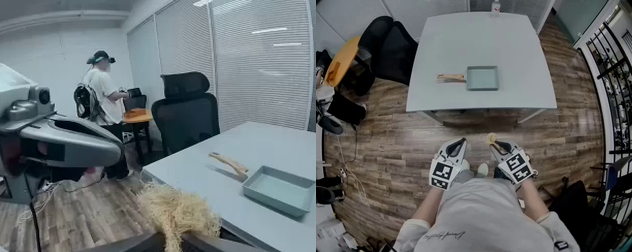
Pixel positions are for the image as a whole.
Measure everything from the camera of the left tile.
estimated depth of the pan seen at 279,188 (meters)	0.34
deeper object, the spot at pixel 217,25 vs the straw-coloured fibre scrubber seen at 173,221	spot at pixel 217,25
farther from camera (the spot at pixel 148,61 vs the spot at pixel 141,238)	spot at pixel 148,61
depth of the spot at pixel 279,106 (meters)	1.22
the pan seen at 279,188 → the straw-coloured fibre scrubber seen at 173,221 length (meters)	0.43
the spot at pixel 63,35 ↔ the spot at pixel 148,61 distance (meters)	1.66
